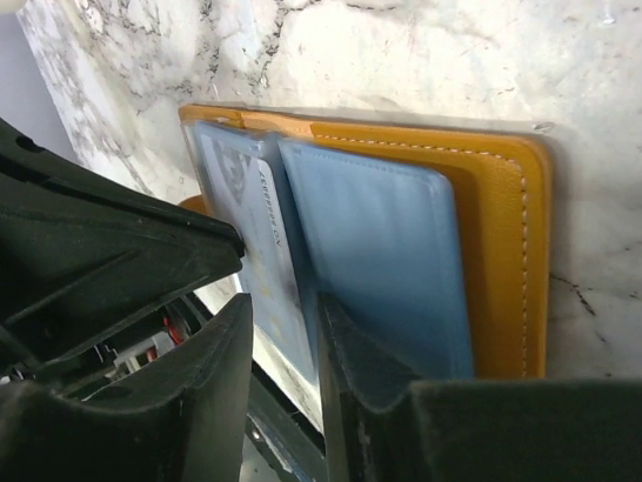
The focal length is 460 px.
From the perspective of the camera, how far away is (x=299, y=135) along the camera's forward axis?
12.4cm

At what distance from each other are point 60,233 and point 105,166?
1.071ft

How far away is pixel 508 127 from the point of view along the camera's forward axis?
0.08 meters

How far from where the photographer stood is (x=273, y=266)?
6.19 inches

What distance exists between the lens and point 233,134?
0.467ft

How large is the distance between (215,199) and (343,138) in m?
0.09

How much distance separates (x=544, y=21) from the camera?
0.218ft

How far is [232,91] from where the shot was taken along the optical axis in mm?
153

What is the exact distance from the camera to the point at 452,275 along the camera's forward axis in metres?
0.09

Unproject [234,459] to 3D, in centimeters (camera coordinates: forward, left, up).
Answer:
(10.2, 1.9, -4.9)

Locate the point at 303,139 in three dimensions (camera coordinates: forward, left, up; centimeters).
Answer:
(12.2, 0.5, 2.7)

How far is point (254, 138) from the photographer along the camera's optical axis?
5.22 inches

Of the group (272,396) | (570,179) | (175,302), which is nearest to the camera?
(570,179)

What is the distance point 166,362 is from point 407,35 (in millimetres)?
77

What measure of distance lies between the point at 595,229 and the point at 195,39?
139 mm

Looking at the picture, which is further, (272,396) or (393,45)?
(272,396)

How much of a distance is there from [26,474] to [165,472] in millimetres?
26

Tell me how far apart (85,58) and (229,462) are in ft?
1.01

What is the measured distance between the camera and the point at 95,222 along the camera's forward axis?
0.14 m

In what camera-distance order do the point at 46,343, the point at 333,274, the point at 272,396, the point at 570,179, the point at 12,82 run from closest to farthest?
the point at 570,179, the point at 333,274, the point at 46,343, the point at 272,396, the point at 12,82

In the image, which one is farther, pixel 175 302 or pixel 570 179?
pixel 175 302

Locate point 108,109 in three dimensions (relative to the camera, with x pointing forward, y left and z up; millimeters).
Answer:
(317, 149, 92)
